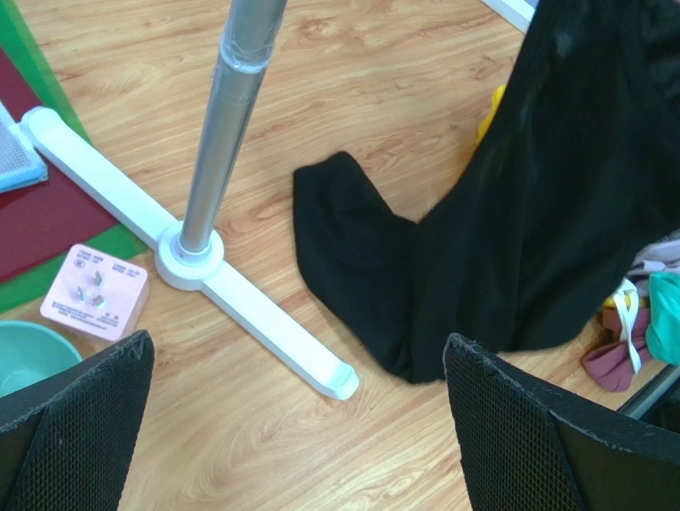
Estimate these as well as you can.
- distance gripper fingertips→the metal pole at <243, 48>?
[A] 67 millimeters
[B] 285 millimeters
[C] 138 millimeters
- C
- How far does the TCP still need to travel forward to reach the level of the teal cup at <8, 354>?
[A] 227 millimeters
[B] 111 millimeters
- B
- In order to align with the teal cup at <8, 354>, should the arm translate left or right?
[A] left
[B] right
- A
